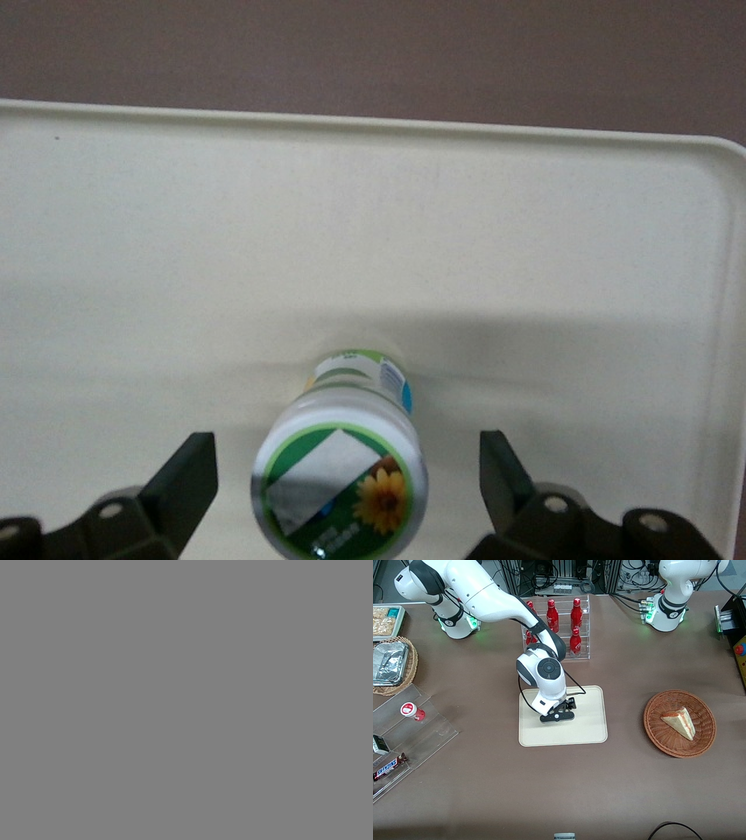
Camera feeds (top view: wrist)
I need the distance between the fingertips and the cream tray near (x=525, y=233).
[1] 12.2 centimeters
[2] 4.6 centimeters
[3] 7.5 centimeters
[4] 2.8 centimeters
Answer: 1
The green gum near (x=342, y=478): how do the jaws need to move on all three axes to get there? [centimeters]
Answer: 0.1 centimeters to the left; 0.2 centimeters down; 2.4 centimeters back
